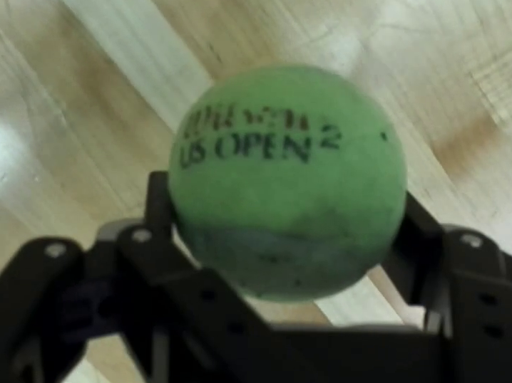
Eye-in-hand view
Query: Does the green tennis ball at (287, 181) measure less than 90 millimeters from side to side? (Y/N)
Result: Y
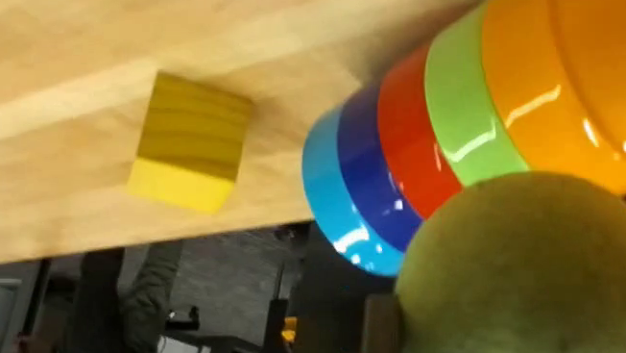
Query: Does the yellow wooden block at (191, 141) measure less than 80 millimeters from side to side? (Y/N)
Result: Y
